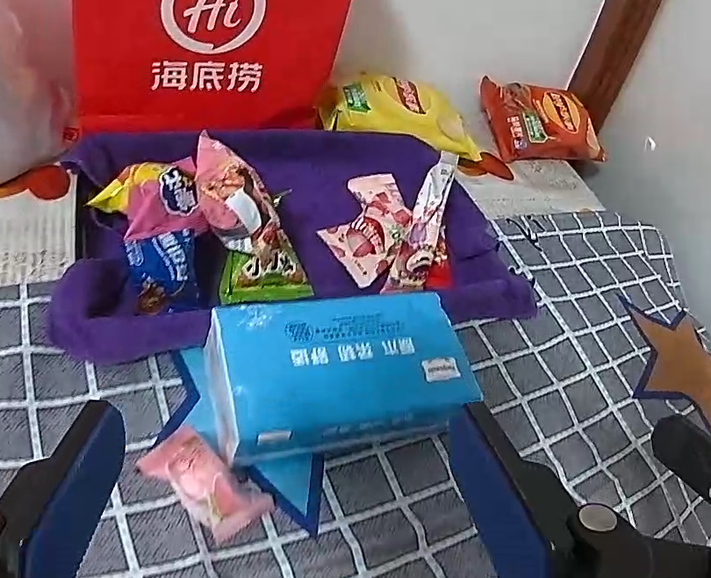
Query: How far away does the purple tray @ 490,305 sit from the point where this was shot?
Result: 43.2 cm
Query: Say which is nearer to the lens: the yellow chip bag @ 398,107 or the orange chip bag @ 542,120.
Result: the yellow chip bag
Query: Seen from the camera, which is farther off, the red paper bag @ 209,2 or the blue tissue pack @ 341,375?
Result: the red paper bag
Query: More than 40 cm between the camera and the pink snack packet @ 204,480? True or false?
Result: false
